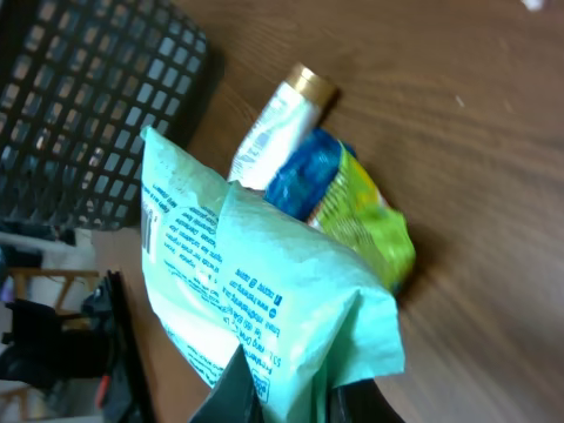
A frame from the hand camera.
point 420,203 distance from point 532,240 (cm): 8.6
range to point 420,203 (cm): 30.5
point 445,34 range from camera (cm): 33.3
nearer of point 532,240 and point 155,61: point 532,240
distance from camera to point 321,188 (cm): 37.0
